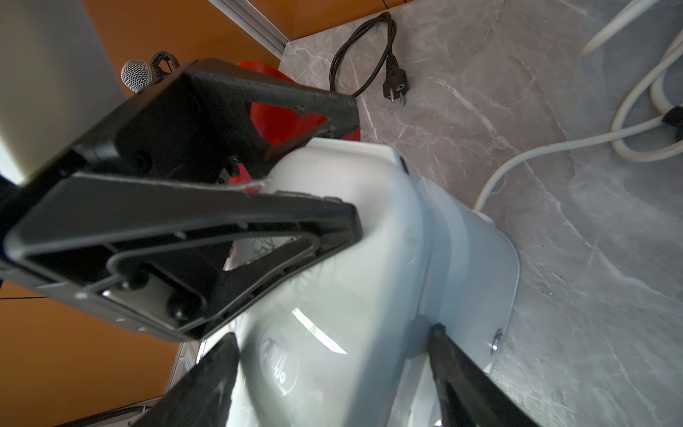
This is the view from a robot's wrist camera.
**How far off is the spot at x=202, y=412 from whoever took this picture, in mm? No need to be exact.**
71

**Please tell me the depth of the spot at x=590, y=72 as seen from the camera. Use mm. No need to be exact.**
233

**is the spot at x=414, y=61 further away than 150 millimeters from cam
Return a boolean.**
True

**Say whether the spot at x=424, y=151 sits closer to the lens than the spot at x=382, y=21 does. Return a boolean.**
True

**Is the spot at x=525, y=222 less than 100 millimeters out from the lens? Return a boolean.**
False

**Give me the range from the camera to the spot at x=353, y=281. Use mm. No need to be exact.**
84

